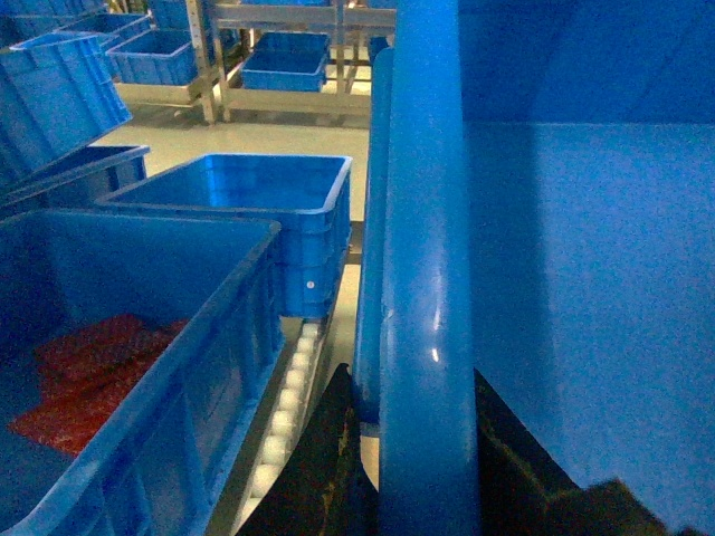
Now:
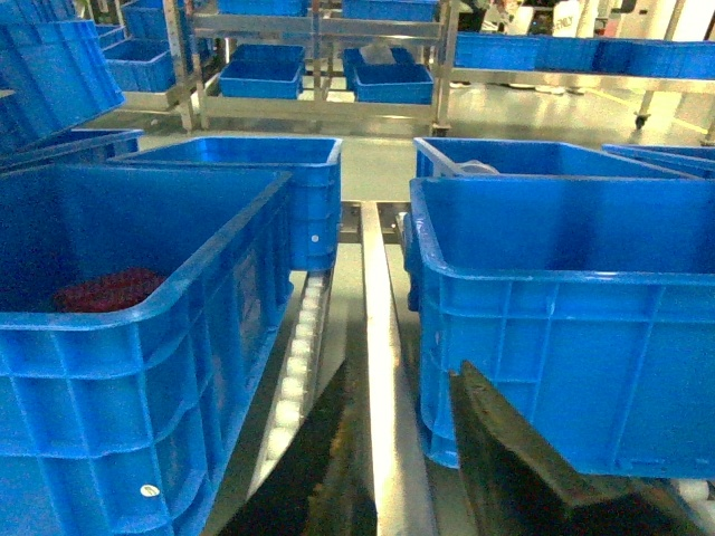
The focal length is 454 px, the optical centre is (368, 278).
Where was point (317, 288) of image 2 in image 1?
[312, 338]
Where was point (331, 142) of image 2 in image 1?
[340, 161]
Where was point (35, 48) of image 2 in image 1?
[30, 75]
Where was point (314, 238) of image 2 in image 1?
[310, 284]
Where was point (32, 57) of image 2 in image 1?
[27, 85]
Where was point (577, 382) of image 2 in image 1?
out of view
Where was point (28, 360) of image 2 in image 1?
out of view
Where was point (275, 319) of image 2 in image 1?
[257, 388]
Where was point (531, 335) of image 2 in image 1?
hidden
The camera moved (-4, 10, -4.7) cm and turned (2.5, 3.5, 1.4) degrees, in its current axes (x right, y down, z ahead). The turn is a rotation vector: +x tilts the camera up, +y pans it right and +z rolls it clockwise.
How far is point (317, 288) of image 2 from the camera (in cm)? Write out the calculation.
Same point in image 1: (312, 338)
Lens distortion: small
Without the rotation = (312, 338) rotated by (-2.5, -3.5, -1.4) degrees = (285, 361)
Parallax in y = 361 - 288 = 73 px
Pixels from centre = 361 - 278 = 83 px
Depth = (focal length * move down - pixels from centre * move ahead) / parallax = (454 * 10 - 83 * (-4.7)) / 73 = (4540 - (-390.1)) / 73 = 4930.1 / 73 = 67.5 cm
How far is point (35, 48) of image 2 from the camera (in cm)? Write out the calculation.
Same point in image 1: (30, 75)
Lens distortion: small
Without the rotation = (30, 75) rotated by (-2.5, -3.5, -1.4) degrees = (-13, 98)
Parallax in y = 98 - 48 = 50 px
Pixels from centre = 98 - 278 = -180 px
Depth = (focal length * move down - pixels from centre * move ahead) / parallax = (454 * 10 - (-180) * (-4.7)) / 50 = (4540 - 846) / 50 = 3694 / 50 = 73.9 cm
